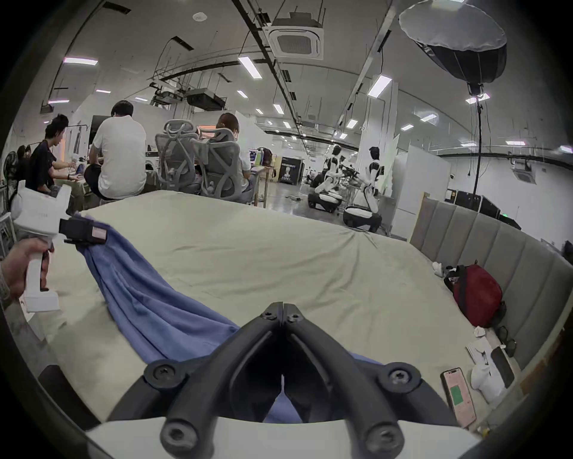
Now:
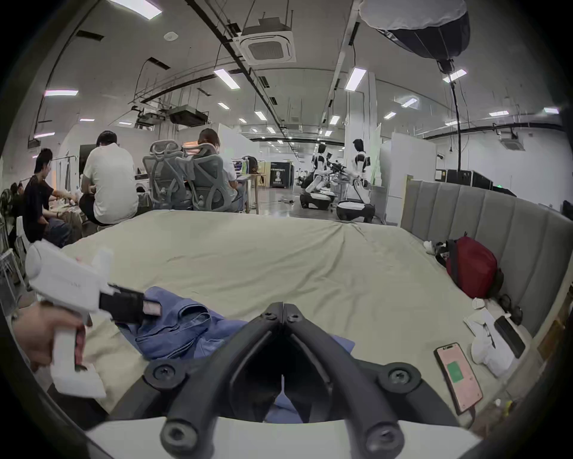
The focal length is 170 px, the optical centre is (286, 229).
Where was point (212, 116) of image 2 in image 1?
[229, 103]
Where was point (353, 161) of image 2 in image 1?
[367, 168]
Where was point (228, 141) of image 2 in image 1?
[245, 130]
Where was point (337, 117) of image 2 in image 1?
[355, 122]
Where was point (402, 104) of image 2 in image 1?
[421, 118]
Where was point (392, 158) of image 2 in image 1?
[405, 171]
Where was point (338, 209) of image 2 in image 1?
[345, 214]
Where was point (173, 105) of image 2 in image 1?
[192, 86]
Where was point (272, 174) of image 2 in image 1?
[282, 169]
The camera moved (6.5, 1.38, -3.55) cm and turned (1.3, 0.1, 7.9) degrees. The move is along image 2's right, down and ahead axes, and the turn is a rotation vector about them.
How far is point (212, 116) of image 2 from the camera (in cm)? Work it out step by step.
Same point in image 1: (229, 103)
Lens distortion: too large to triangulate
Depth by eye ≈ 600.8 cm
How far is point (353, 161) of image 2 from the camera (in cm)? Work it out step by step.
Same point in image 1: (367, 168)
Lens distortion: too large to triangulate
Depth by eye ≈ 274.7 cm
